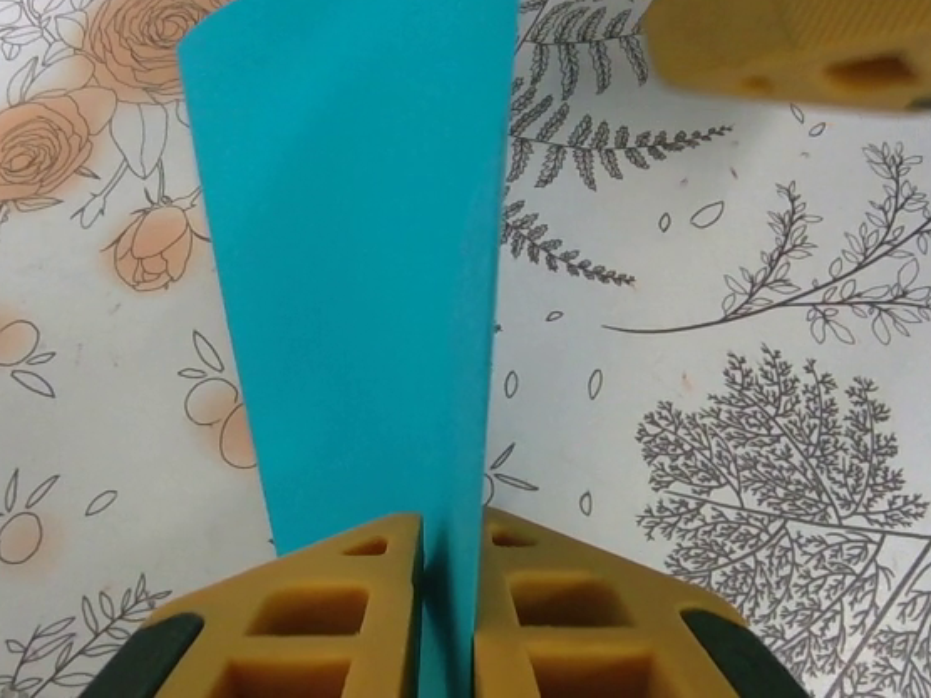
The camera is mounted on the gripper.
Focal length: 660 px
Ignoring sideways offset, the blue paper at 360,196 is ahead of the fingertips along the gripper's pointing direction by 1.8 in.
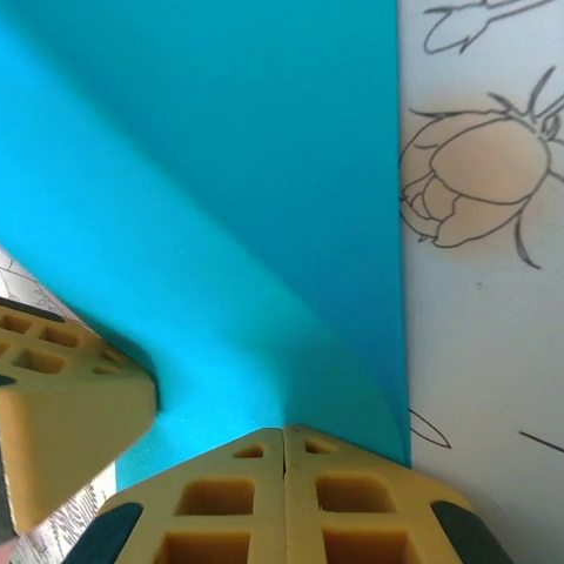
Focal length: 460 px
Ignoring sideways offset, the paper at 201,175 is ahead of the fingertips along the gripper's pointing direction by 0.7 in.
